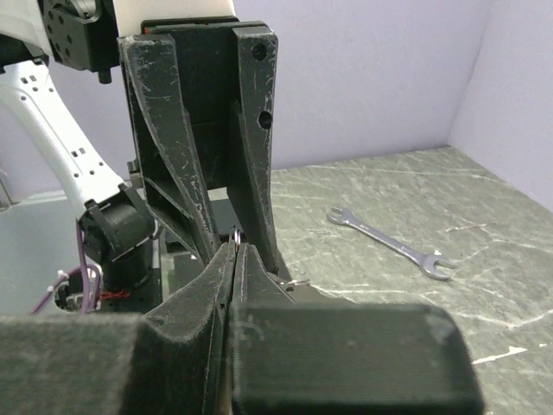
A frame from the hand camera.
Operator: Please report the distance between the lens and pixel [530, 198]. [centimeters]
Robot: 74.8
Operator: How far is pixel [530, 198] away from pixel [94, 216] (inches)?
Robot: 30.5
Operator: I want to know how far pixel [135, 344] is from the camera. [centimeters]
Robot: 3.3
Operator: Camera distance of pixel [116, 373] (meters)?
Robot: 0.030
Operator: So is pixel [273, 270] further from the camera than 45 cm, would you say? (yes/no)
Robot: No.
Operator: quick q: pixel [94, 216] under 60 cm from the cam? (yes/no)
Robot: Yes.
